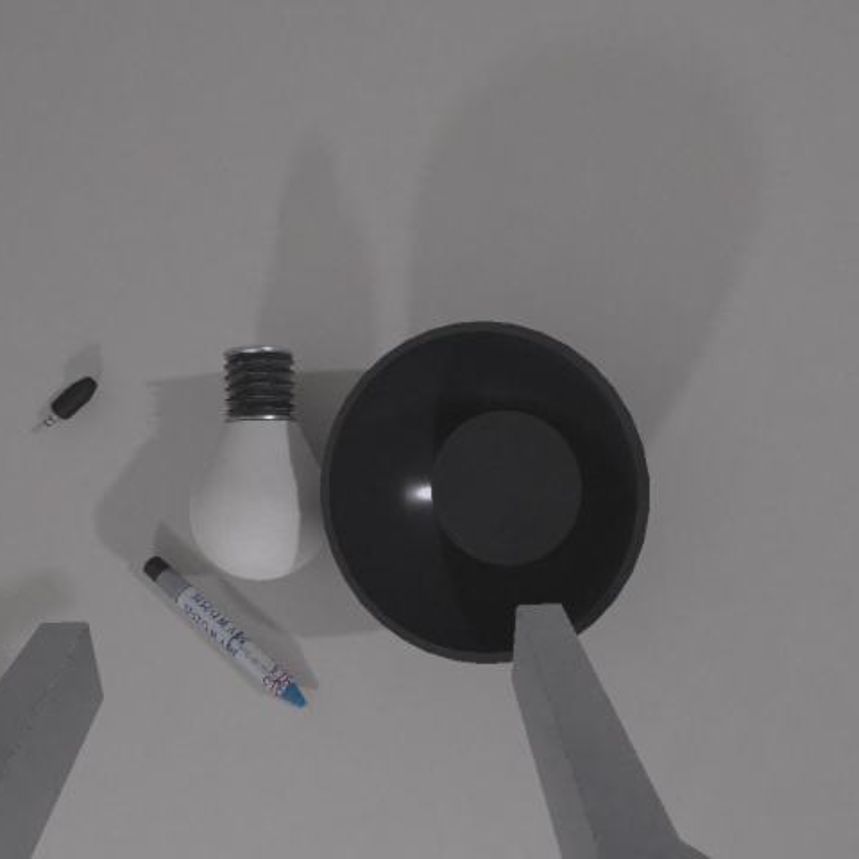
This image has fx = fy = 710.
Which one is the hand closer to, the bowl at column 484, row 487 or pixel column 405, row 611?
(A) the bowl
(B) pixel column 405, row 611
(B)

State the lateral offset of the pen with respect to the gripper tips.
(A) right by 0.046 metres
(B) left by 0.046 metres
(B)

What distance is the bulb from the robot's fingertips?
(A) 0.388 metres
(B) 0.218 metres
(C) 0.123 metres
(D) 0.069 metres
(C)

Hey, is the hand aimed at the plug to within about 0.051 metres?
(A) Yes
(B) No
(B)

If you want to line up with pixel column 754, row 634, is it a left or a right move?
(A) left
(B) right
(B)

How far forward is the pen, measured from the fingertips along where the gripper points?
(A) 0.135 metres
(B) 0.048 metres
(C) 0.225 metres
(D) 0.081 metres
(A)

